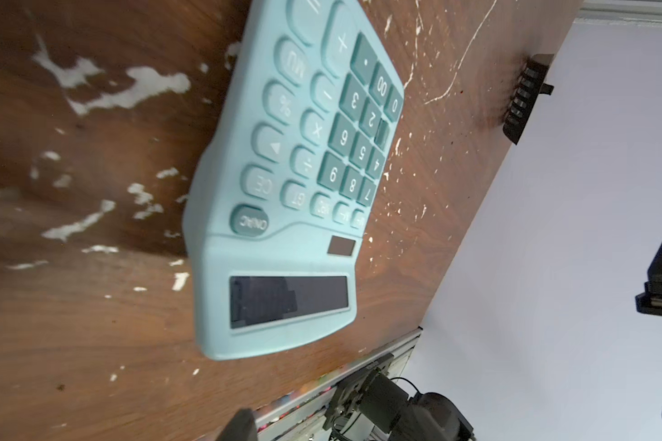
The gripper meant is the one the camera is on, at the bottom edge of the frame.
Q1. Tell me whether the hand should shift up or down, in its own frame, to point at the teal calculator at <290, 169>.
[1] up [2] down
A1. [1] up

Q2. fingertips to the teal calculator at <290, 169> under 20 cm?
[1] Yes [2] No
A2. [1] Yes

